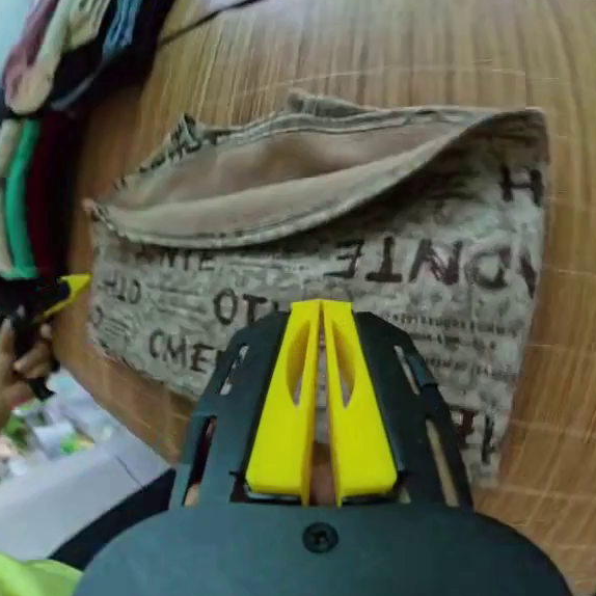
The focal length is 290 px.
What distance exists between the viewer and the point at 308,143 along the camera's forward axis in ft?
1.04

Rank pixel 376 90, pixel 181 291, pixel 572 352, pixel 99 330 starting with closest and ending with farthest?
pixel 572 352, pixel 376 90, pixel 181 291, pixel 99 330

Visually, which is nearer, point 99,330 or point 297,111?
point 297,111

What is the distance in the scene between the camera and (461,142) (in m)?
0.22

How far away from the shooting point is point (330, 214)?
0.997ft

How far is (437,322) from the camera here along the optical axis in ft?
0.75

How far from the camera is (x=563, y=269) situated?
197 millimetres

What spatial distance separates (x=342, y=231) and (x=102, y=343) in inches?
22.27

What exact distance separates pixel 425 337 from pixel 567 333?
14.7cm

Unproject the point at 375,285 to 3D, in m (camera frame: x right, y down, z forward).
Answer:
(0.071, -0.013, 0.261)

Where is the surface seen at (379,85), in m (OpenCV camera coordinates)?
(0.086, -0.246, 0.276)

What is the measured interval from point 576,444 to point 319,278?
332 millimetres

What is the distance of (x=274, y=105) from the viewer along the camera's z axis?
1.153 ft

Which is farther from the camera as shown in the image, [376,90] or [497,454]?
[376,90]

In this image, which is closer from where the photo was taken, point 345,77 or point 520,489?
point 520,489

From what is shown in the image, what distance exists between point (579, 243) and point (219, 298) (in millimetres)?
413

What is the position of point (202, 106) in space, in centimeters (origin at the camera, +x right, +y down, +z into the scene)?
(-16.6, -32.2, 42.3)

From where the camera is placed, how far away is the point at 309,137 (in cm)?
31.6

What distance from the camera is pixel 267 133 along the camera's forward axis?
34.4 cm

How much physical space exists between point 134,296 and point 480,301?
0.54 m

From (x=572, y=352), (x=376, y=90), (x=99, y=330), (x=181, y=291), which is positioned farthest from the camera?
(x=99, y=330)

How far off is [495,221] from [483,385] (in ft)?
0.46

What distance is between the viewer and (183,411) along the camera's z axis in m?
0.48
